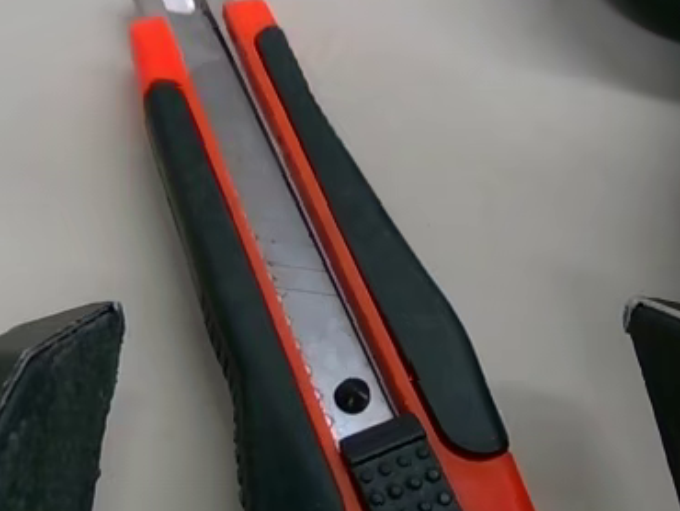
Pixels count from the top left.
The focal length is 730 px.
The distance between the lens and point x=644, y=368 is 9.4 centimeters.
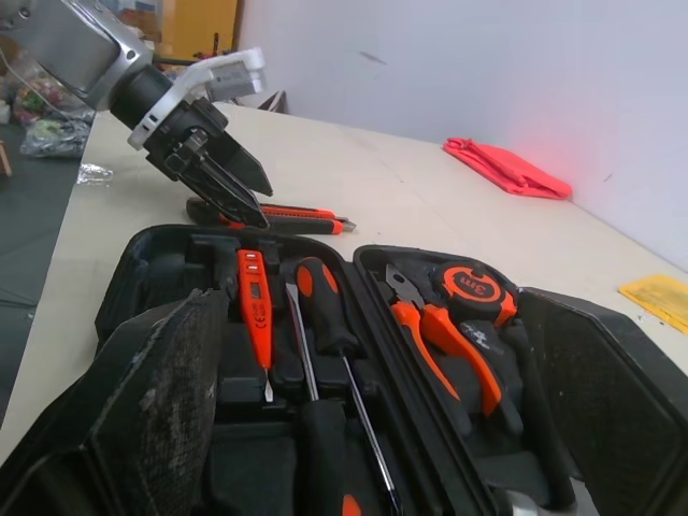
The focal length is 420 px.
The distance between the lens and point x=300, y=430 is 18.5 centimeters.
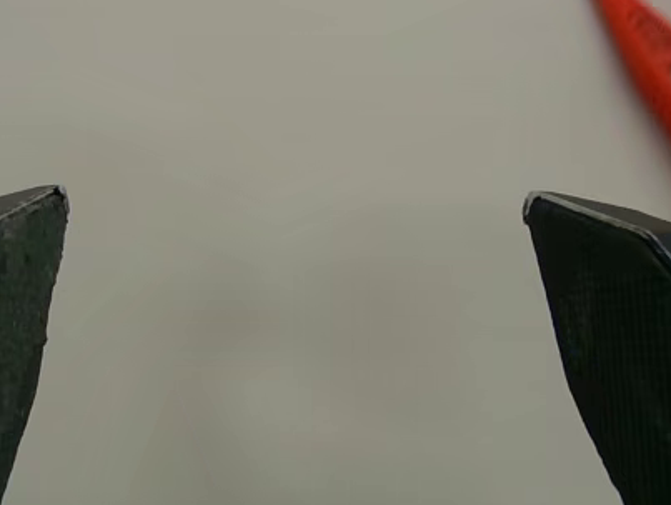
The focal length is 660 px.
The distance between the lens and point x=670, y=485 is 6.9 centimeters.
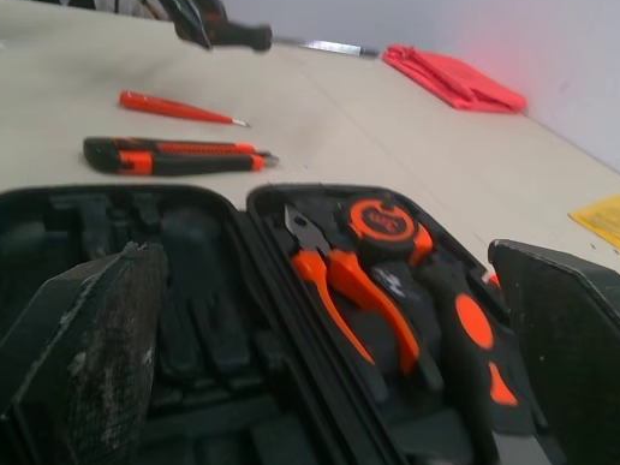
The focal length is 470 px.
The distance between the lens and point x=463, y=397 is 23.2 centimeters.
